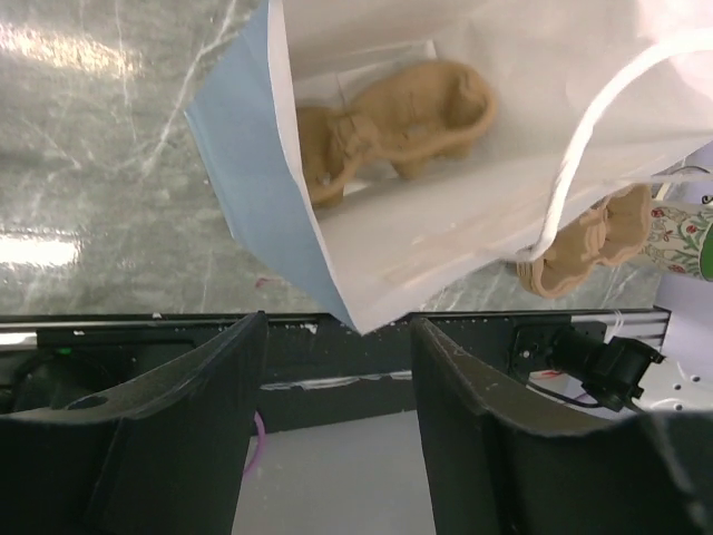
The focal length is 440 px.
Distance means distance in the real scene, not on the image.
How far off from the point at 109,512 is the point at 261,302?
1.188 ft

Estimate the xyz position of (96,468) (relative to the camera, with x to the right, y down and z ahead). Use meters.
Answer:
(-0.033, 0.025, 0.054)

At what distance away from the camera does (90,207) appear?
0.336 meters

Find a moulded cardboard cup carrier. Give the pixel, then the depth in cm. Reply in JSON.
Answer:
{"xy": [389, 117], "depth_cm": 34.8}

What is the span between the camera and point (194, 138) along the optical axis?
349 millimetres

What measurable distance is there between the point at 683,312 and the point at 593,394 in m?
0.346

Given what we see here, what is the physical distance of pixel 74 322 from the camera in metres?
0.350

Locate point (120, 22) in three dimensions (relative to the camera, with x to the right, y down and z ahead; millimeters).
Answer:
(-171, -181, 315)

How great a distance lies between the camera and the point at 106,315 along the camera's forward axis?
361 mm

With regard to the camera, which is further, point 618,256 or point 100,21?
point 618,256

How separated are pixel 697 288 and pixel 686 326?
69 millimetres

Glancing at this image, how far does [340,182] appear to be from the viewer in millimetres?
323

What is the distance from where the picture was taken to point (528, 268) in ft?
1.624

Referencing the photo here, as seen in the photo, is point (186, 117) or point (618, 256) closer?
point (186, 117)

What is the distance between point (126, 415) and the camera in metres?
0.062

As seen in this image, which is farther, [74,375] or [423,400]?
[74,375]

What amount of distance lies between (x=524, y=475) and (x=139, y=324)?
15.01 inches

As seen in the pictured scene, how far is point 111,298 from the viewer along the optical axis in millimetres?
359
